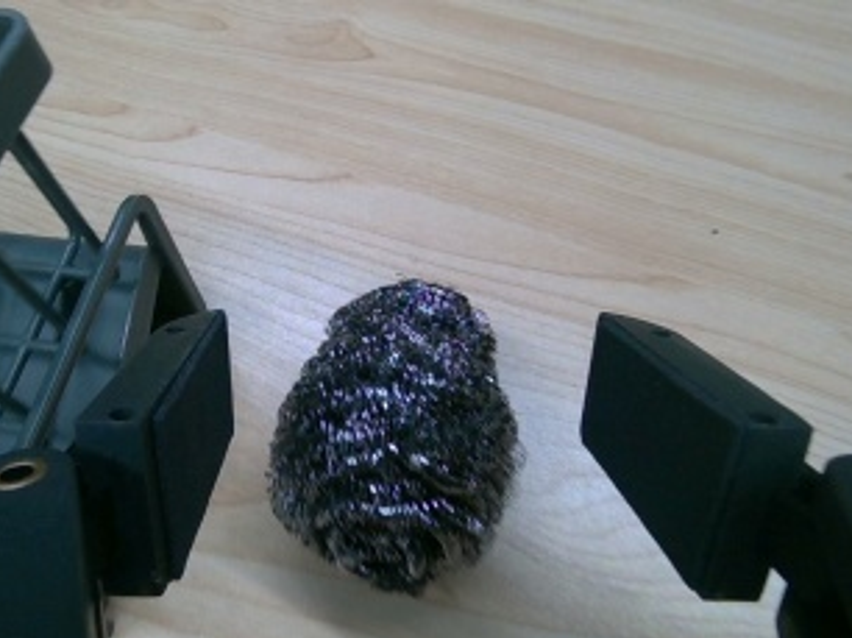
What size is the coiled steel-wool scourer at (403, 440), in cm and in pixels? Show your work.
True size ≈ 6.2 cm
Edge pixels: (336, 560), (477, 310)
Size in the image = sqrt((477 - 336)^2 + (560 - 310)^2) = 287 px
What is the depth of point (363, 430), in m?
0.116
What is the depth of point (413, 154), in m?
0.212
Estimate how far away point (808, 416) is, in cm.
16.1
